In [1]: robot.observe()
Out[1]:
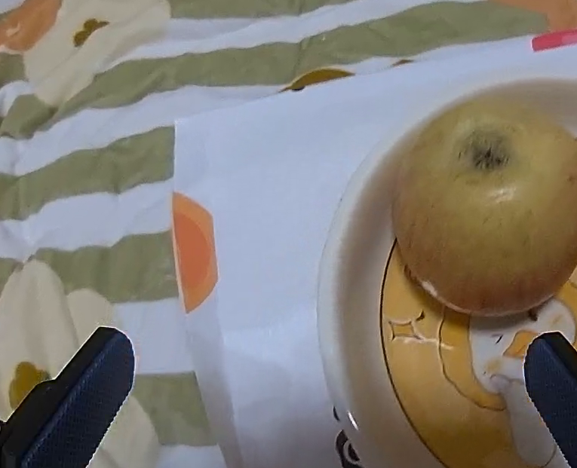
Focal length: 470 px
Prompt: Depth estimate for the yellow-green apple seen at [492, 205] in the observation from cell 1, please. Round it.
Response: Around 12cm.

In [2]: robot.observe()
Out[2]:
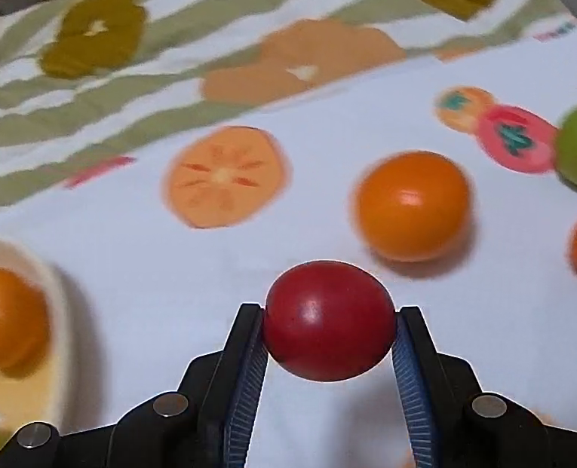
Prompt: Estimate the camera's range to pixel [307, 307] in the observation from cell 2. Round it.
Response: Around 11cm.

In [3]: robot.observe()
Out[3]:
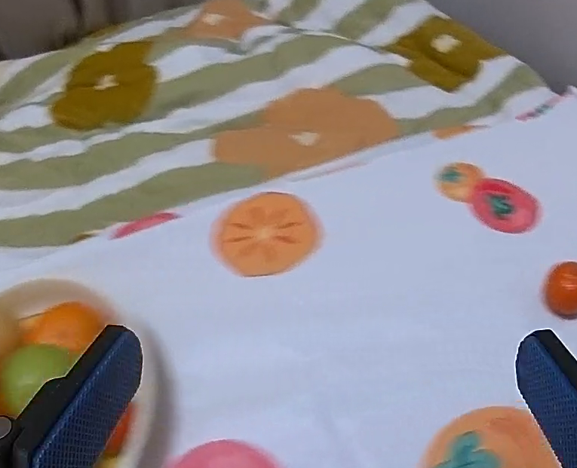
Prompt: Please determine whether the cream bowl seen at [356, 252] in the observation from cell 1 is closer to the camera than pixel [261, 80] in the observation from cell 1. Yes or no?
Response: Yes.

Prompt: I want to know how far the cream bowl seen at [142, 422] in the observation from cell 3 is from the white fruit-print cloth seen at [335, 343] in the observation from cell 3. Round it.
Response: Around 13cm.

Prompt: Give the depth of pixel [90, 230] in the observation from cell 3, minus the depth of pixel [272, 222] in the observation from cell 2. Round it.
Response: 39cm.

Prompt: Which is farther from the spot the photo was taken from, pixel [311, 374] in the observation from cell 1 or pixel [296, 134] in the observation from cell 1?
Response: Pixel [296, 134] in the observation from cell 1.

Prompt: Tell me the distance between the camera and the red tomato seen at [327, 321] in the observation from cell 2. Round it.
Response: Around 11cm.

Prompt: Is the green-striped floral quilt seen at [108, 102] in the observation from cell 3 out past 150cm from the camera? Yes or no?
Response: No.

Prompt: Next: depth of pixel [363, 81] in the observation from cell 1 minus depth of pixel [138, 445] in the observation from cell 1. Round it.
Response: Around -15cm.

